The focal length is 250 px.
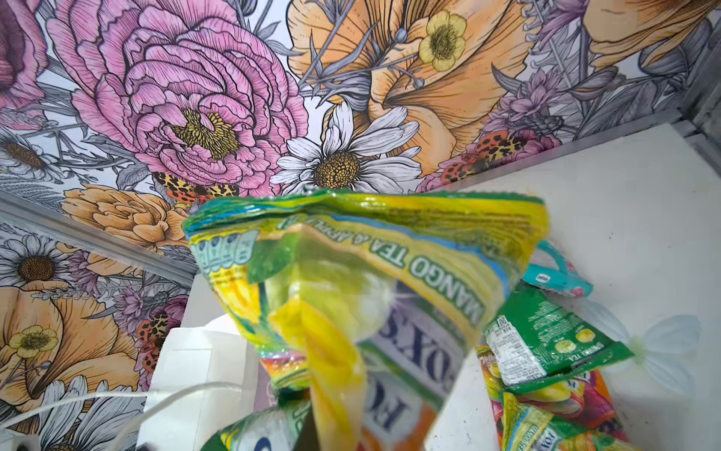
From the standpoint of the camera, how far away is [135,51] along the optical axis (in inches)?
12.67

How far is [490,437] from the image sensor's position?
33.0cm

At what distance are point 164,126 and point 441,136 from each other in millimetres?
456

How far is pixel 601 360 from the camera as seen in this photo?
26.0 cm

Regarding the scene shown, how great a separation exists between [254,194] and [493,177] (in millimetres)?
490

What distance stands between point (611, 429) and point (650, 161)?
35.7cm

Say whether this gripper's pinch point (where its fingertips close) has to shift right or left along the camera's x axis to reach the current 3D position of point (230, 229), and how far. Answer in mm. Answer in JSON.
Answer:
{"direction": "left", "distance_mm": 46}

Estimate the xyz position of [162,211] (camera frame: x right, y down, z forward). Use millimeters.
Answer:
(-441, -60, 583)

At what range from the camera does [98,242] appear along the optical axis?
64.2 cm

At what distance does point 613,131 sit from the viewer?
1.427ft

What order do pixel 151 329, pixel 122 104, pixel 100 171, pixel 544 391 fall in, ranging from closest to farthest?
pixel 544 391
pixel 122 104
pixel 100 171
pixel 151 329

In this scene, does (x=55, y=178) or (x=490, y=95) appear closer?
(x=490, y=95)

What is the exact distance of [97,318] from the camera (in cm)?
61.8

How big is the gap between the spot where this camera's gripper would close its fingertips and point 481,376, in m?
0.351

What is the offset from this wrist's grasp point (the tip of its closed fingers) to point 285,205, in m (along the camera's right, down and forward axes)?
(-0.024, -0.062, 0.001)

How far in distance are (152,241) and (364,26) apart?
2.369 ft

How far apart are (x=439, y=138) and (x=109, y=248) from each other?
83.9 centimetres

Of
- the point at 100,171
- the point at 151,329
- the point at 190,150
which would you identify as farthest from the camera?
the point at 151,329

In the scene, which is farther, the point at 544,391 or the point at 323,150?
the point at 323,150

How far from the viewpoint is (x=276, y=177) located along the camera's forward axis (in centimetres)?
50.4

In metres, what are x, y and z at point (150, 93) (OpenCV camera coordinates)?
(-0.291, -0.197, 0.364)

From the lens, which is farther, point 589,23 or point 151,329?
point 151,329

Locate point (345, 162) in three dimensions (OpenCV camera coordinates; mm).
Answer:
(-14, -135, 477)

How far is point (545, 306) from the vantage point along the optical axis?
29.1 cm

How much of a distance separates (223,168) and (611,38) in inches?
24.03

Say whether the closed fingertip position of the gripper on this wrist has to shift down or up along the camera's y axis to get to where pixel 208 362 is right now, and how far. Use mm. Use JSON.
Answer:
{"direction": "down", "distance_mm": 75}

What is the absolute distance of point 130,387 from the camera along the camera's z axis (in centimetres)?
64.3
